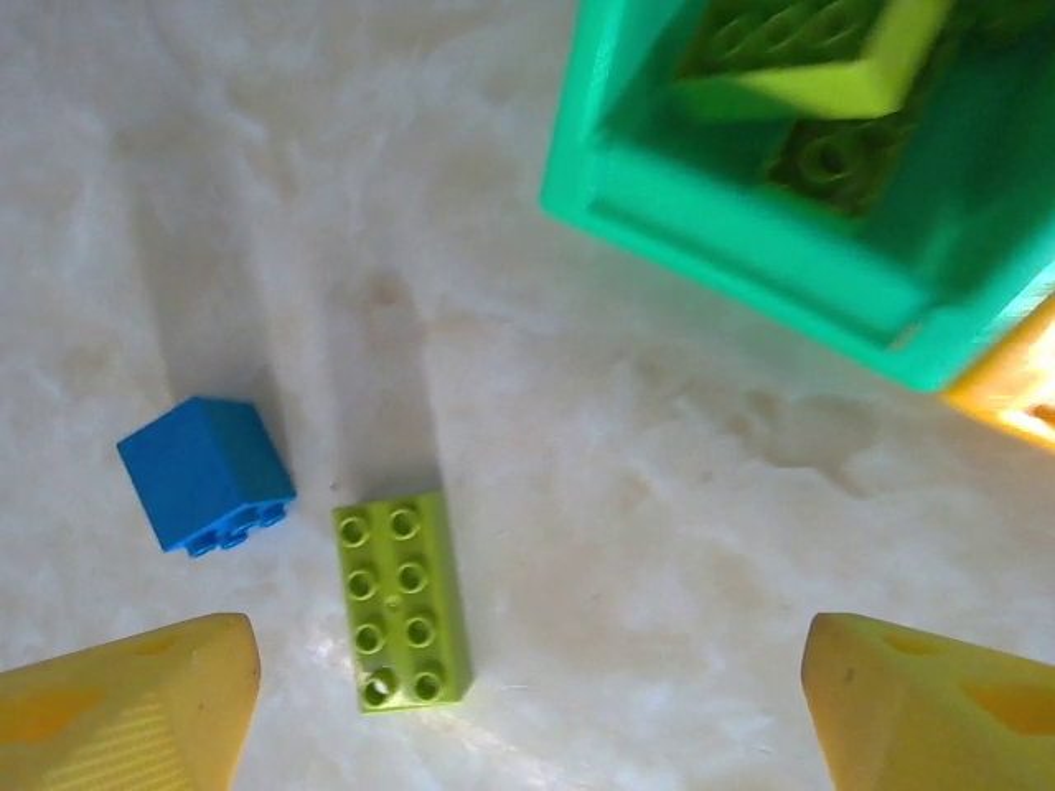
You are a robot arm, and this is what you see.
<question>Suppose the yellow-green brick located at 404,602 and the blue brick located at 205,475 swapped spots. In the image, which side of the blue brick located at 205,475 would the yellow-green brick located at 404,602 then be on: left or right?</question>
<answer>left</answer>
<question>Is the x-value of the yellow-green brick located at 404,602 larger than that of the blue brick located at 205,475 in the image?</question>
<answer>yes</answer>
